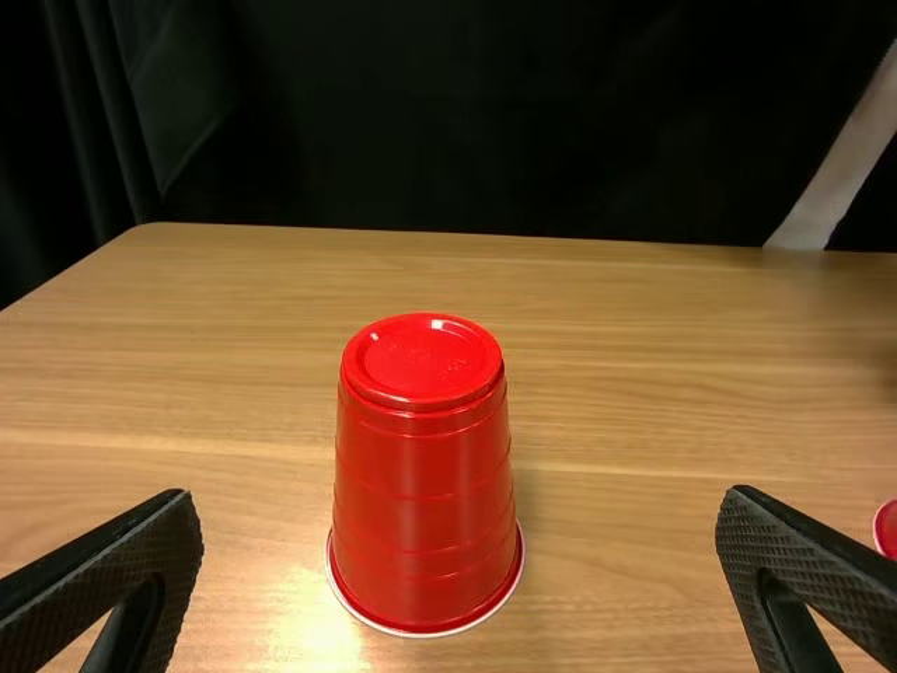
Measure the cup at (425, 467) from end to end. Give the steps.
Physical span ≈ 13.5 cm
Opposite edges: (425, 313), (425, 635)
Span in the image = 635 - 313 = 322 px
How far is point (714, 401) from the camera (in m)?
0.368
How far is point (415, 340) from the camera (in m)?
0.212
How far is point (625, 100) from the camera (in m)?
0.579
